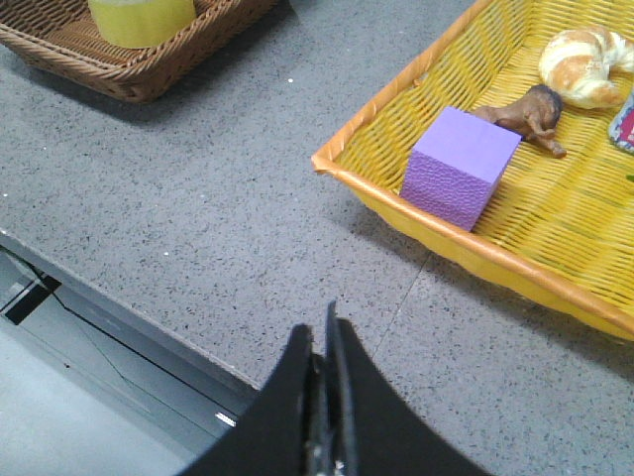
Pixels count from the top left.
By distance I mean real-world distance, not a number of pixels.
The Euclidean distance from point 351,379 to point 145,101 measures 46.1 centimeters.
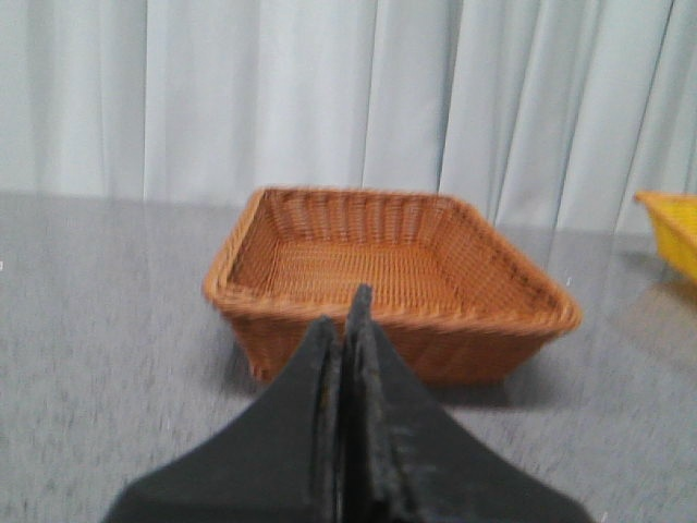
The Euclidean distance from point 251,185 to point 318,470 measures 74.0 centimeters.
